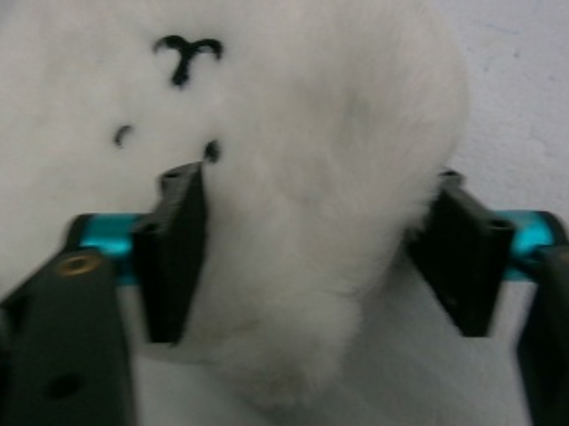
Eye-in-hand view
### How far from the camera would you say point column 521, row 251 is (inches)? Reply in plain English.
Measured from the camera, point column 521, row 251 is 3.1 in away.

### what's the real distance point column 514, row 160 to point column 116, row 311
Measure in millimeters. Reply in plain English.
A string stretched from point column 514, row 160 to point column 116, row 311 would measure 110 mm.

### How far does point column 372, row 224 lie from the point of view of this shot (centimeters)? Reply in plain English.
In this image, the depth of point column 372, row 224 is roughly 10.0 cm.

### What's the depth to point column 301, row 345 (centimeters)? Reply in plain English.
Point column 301, row 345 appears at a camera distance of 9.8 cm.

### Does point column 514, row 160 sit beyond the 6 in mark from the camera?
no

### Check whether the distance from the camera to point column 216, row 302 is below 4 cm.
no

